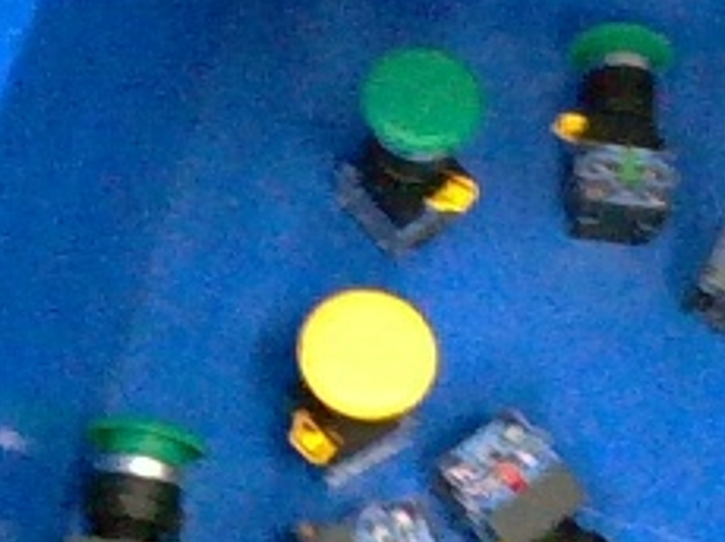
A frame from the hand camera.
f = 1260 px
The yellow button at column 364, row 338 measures 3.9 centimetres across.
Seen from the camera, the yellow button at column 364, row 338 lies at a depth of 35.7 centimetres.
